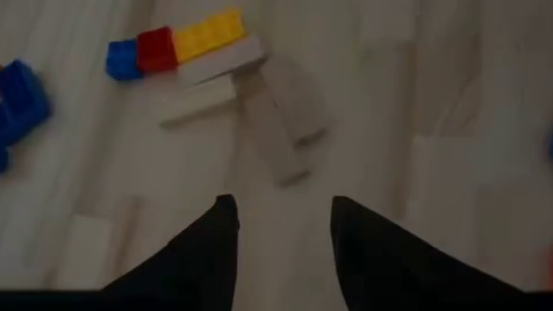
[request] Is the yellow block near <212, 34> found to the left or right of the plain tan wooden block near <296, 98> in this wrist-cam image? Return JSON.
[reply] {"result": "left"}
[request] vertically in the picture, does the plain tan wooden block near <296, 98> go down or up to reach the yellow block near <212, 34>? Return JSON.
[reply] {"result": "up"}
